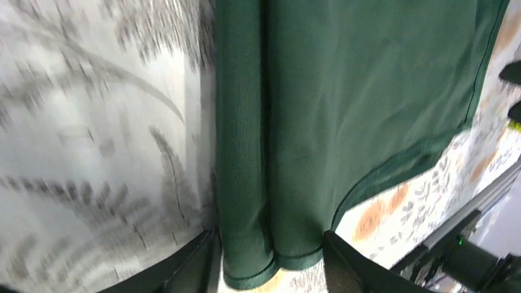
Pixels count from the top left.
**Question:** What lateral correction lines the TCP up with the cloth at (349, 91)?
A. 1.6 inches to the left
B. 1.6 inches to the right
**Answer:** B

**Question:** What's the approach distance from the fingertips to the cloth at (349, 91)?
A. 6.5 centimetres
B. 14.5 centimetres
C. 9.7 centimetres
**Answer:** A

